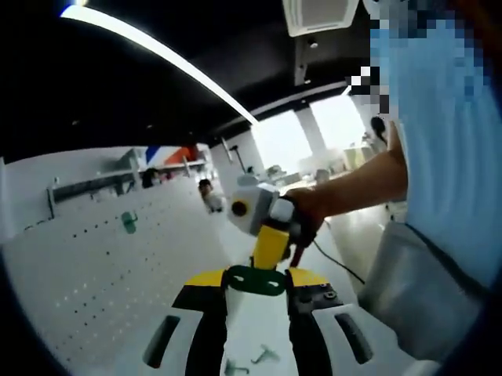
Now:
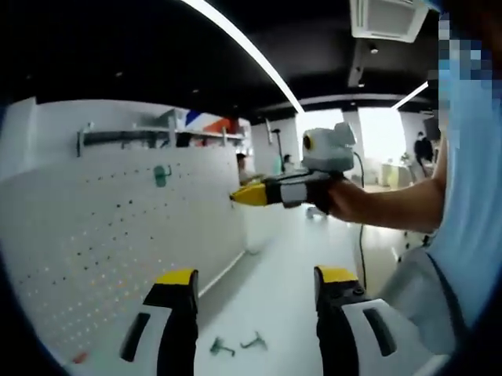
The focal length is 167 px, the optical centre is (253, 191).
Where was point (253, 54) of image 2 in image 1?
[198, 77]
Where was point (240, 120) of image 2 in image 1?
[198, 145]
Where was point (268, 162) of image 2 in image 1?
[235, 180]
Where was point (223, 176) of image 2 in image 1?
[189, 208]
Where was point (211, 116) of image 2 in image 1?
[169, 147]
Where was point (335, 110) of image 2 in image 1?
[287, 111]
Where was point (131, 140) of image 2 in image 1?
[98, 189]
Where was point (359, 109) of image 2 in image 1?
[311, 104]
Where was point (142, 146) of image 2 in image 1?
[110, 192]
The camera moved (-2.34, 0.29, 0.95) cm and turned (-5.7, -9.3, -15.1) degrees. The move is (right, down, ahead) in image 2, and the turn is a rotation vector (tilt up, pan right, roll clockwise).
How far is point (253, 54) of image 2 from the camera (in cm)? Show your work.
Match in image 1: (198, 77)
Lens distortion: too large to triangulate
Depth ≈ 170.5 cm
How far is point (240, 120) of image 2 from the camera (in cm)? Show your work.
Match in image 1: (198, 145)
Lens distortion: too large to triangulate
Depth ≈ 481.1 cm
